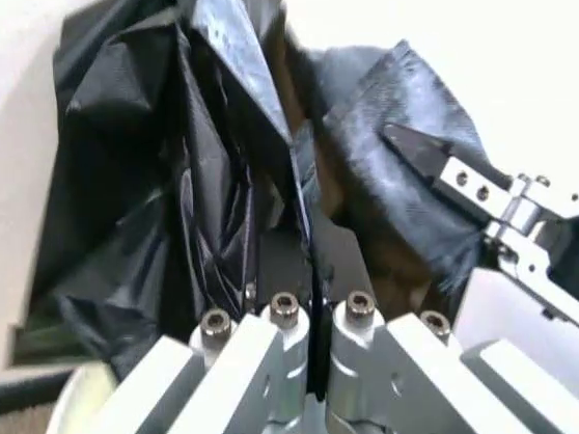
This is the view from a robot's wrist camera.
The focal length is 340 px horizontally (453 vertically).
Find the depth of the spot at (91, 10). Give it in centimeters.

About 33.0 cm.

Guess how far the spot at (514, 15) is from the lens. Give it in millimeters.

About 626 mm.

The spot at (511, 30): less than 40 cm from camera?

No.

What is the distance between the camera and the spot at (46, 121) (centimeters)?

About 37.1 cm.

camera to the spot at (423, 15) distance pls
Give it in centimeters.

About 59.7 cm.

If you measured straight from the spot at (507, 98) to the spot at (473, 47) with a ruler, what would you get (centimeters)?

About 10.5 cm.

